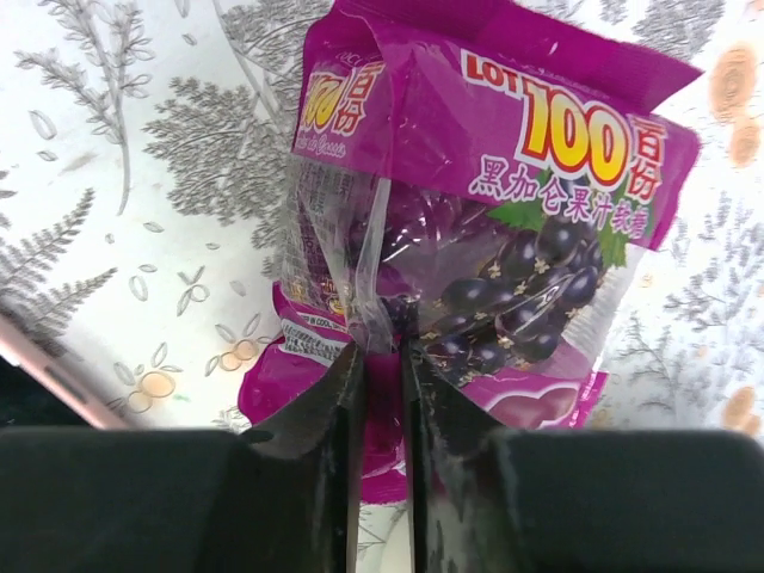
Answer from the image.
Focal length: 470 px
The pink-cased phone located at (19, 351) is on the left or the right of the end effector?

left

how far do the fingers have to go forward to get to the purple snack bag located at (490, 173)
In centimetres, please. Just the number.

1.9

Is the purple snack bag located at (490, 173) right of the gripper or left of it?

right

